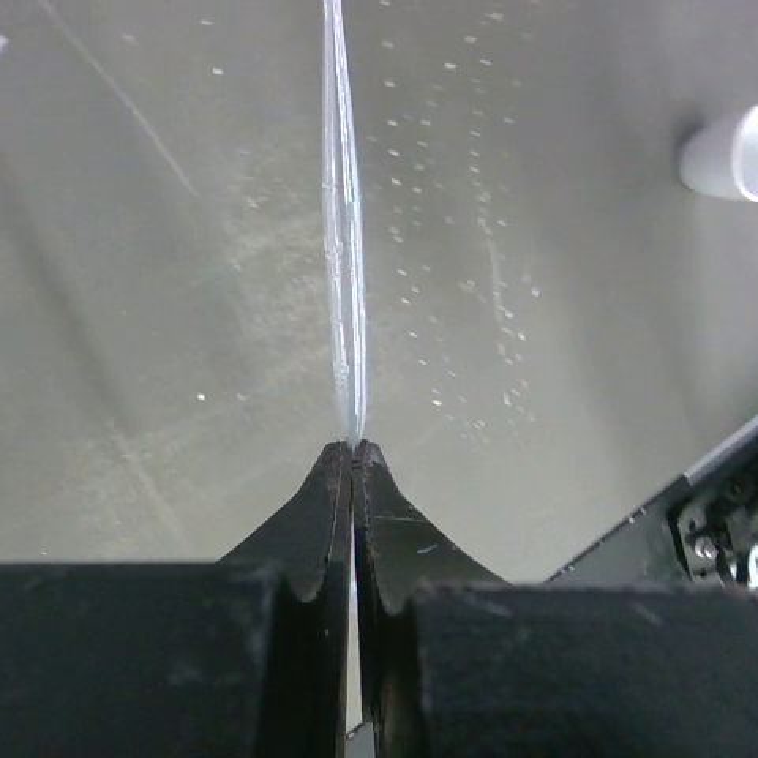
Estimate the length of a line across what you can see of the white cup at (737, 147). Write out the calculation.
Real size: about 4.0 cm
Opposite edges: (732, 199), (742, 113)
Size in pixels = sqrt((742 - 732)^2 + (199 - 113)^2) = 87 px
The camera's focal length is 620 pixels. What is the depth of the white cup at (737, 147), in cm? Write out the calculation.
Depth = focal length * real size / size in pixels = 620 * 4.0 / 87 = 28.5 cm
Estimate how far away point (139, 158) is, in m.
0.220
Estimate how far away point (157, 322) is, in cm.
23.3
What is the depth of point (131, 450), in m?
0.238
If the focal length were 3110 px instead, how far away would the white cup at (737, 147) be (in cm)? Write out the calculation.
Depth = focal length * real size / size in pixels = 3110 * 4.0 / 87 = 143.0 cm
